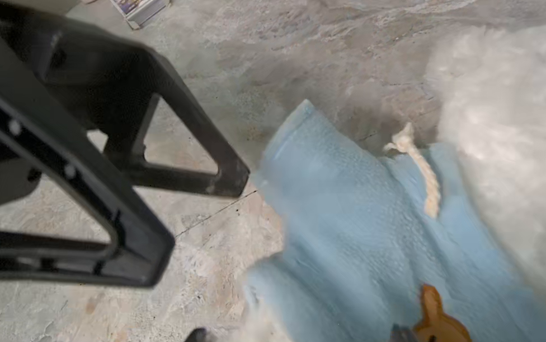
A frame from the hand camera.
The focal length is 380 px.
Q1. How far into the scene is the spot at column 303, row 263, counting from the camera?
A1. 15.2 cm

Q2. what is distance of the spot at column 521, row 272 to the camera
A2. 14.3 cm

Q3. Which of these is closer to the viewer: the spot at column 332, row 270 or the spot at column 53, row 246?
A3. the spot at column 53, row 246

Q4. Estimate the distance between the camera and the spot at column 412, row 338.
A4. 8.3 cm

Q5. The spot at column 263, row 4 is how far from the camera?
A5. 42.2 cm

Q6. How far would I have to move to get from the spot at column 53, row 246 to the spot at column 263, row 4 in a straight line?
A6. 37.7 cm

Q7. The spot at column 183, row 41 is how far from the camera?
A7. 43.8 cm

